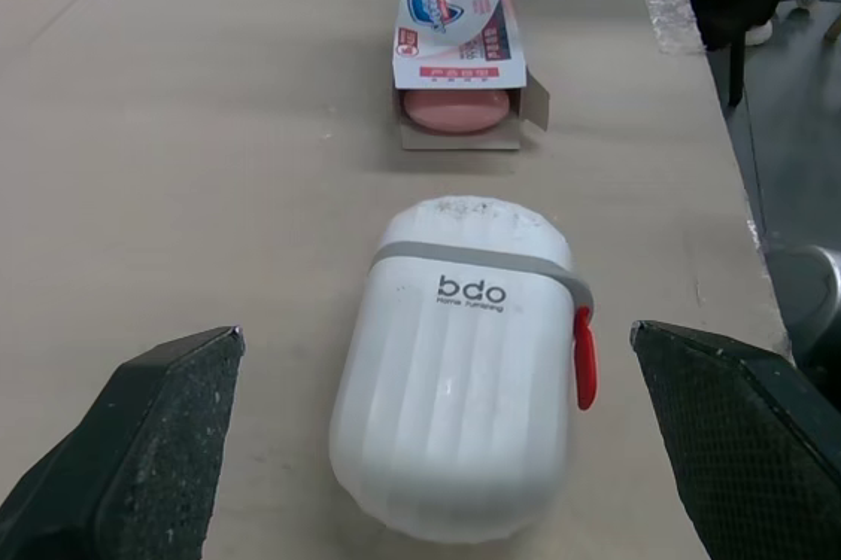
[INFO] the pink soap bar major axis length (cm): 4.9
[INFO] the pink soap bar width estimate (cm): 2.0
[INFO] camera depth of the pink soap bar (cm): 26.0
